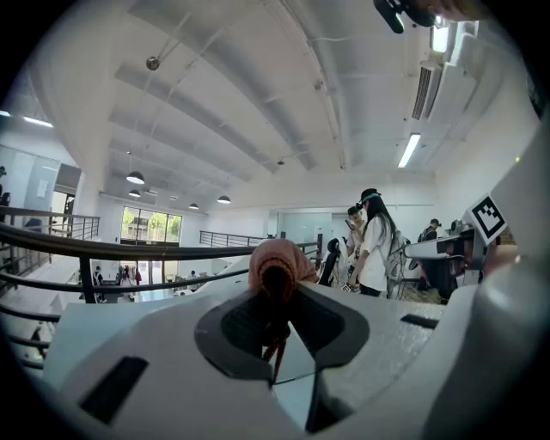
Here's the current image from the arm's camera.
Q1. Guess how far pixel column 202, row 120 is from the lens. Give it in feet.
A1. 8.0 ft.

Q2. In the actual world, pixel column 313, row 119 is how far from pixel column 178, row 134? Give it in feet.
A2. 12.0 ft.

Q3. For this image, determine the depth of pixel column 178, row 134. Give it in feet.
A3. 9.2 ft.

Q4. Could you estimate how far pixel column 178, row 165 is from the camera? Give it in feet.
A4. 13.2 ft.

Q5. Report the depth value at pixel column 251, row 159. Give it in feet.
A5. 14.4 ft.

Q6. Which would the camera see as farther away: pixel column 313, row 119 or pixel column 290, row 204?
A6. Pixel column 290, row 204.

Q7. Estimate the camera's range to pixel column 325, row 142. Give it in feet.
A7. 10.6 ft.

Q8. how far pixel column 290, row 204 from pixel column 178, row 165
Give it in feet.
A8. 15.0 ft.

